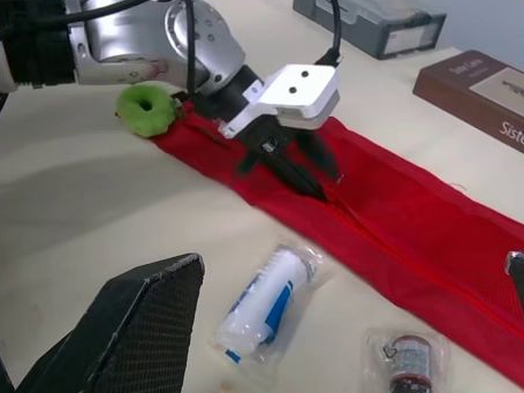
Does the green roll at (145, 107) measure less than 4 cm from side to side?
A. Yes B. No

B.

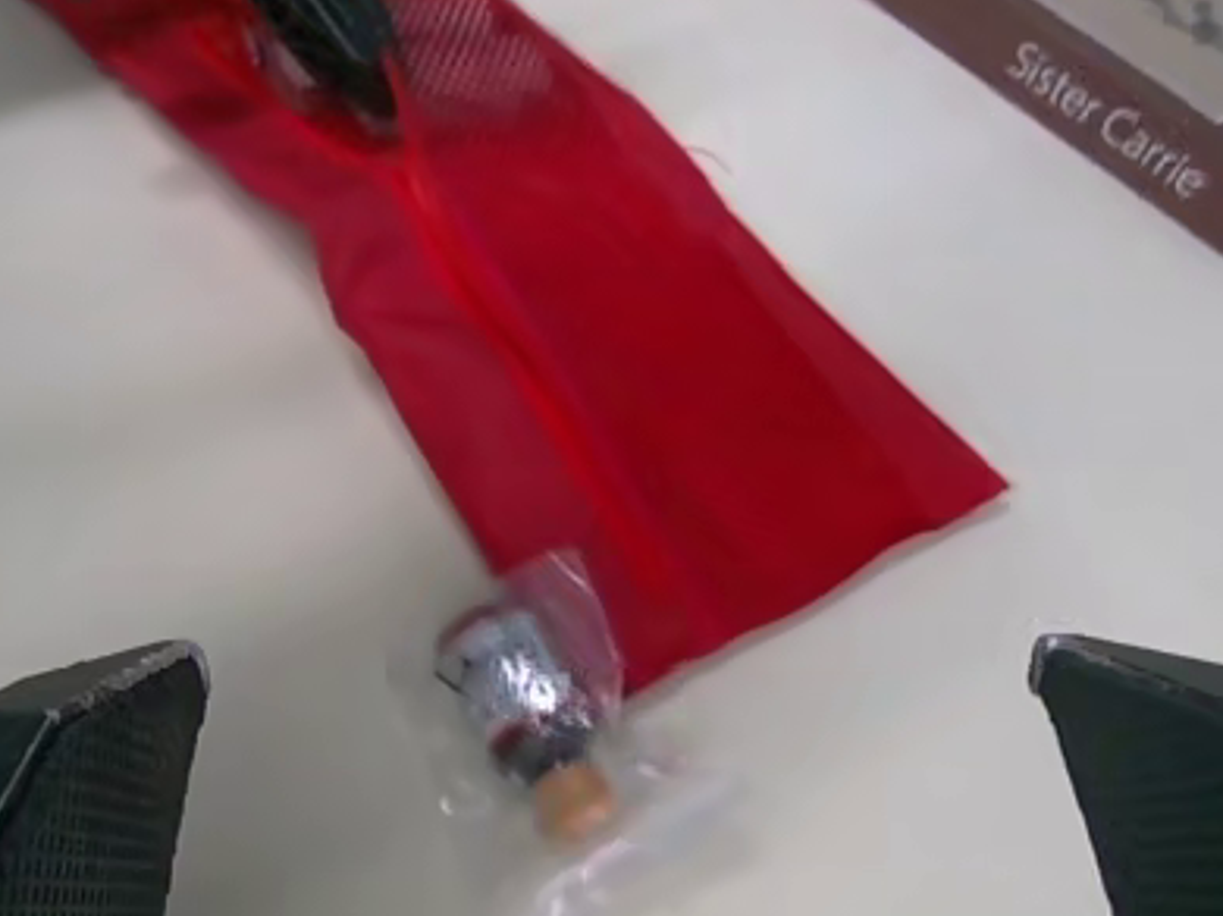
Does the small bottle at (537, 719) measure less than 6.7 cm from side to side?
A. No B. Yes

B.

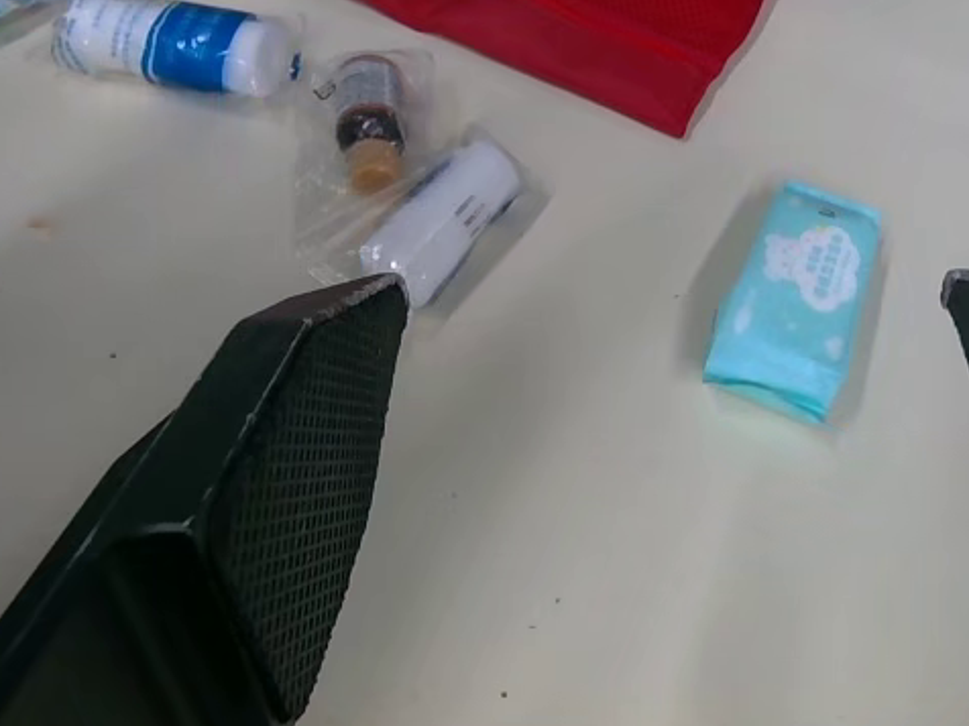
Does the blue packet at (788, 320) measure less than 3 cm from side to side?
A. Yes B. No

B.

